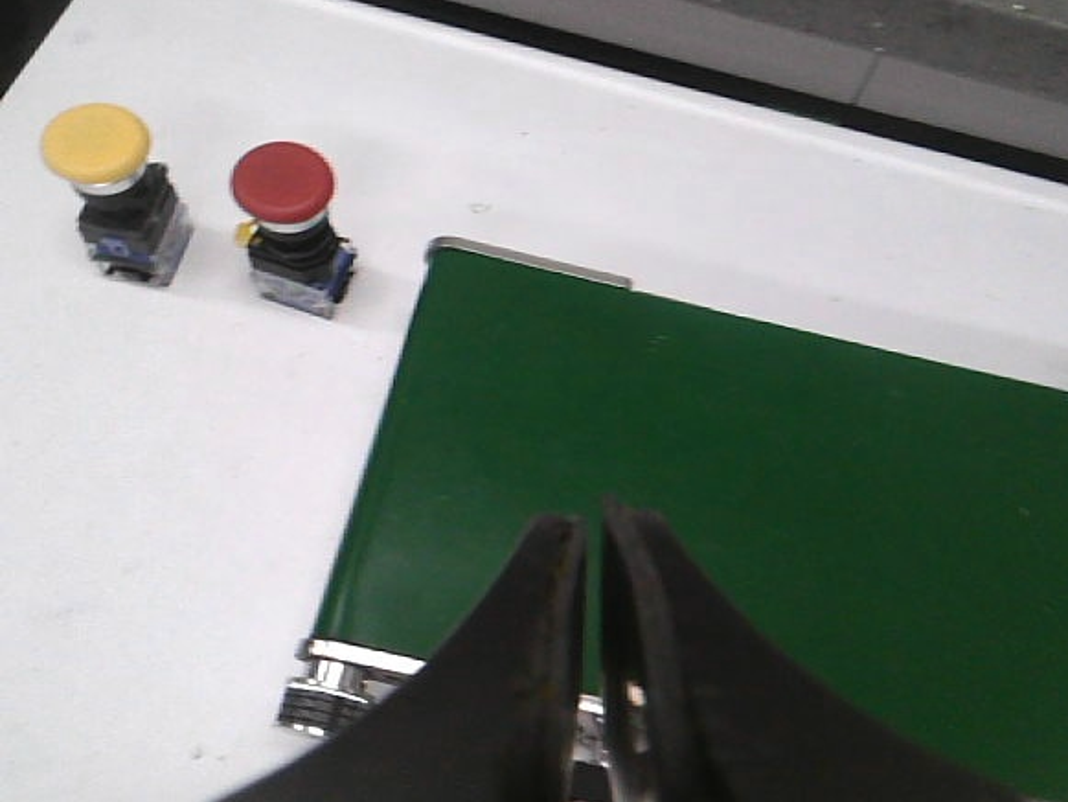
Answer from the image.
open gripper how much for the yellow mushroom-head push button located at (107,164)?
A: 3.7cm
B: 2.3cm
A
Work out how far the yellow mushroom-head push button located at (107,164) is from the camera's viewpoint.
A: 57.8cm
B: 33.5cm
B
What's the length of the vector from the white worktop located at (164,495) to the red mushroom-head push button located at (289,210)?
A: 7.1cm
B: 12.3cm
B
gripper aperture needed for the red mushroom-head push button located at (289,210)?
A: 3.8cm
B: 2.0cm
A
